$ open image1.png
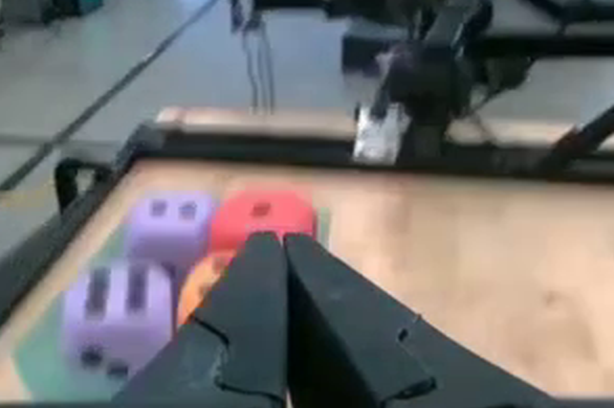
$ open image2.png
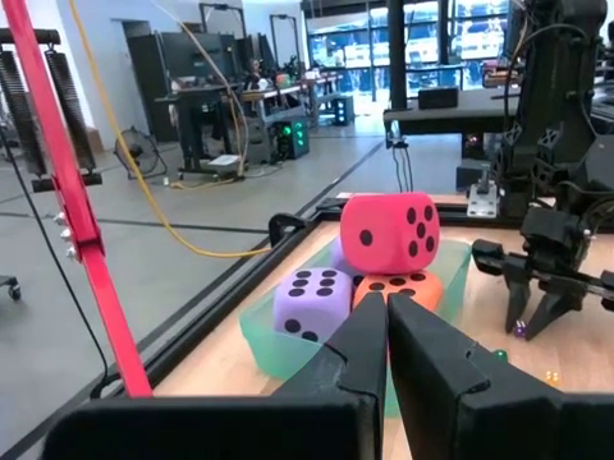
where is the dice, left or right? right
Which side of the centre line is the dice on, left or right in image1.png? left
